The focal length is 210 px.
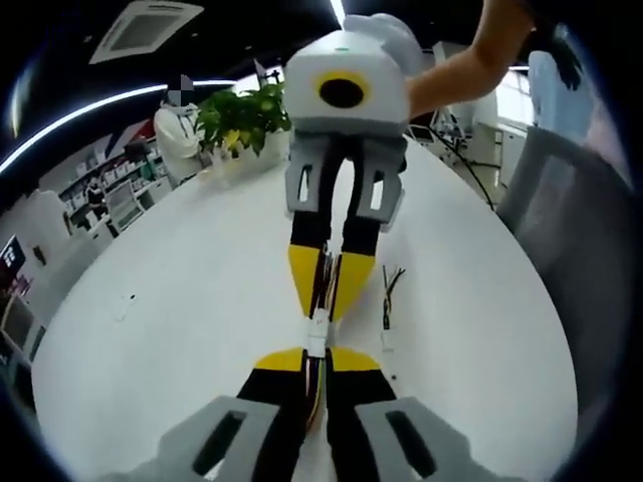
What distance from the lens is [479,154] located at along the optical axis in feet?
7.75

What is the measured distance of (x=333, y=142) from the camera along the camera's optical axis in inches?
5.30

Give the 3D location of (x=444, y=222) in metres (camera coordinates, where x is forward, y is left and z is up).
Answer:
(0.261, -0.178, 0.036)

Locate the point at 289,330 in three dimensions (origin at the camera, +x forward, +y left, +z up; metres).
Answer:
(0.178, 0.027, -0.074)

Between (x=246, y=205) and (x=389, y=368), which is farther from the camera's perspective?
(x=246, y=205)

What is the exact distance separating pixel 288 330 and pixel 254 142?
0.55m

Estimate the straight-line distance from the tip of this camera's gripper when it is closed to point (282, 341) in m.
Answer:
0.06

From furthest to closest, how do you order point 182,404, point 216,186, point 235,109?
point 216,186
point 235,109
point 182,404

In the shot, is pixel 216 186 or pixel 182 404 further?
pixel 216 186

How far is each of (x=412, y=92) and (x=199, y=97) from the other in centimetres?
661.5

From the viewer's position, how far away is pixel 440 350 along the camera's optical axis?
132 mm

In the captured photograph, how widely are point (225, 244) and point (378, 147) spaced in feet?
0.93

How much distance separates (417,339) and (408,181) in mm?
342

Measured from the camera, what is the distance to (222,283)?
24.6 centimetres

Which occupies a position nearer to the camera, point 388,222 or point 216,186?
point 388,222

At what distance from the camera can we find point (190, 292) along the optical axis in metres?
0.24

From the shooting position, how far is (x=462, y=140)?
2.50 metres

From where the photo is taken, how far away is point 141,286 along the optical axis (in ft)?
0.90

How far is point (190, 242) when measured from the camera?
36.1 cm

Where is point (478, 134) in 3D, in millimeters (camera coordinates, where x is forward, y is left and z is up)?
(2234, -2507, 1795)

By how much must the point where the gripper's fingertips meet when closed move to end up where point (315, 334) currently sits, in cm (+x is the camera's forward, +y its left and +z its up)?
(0.3, 0.0, -0.5)

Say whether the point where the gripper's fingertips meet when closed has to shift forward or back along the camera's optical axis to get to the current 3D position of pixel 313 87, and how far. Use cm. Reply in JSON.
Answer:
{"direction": "back", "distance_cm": 3.7}

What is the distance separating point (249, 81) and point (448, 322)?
20.861 feet

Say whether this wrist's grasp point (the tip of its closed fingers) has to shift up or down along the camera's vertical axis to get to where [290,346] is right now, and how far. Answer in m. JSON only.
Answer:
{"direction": "down", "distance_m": 0.033}

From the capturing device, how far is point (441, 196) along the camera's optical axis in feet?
1.06

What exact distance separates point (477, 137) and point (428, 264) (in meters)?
3.61

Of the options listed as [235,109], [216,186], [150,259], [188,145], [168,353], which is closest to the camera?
[168,353]
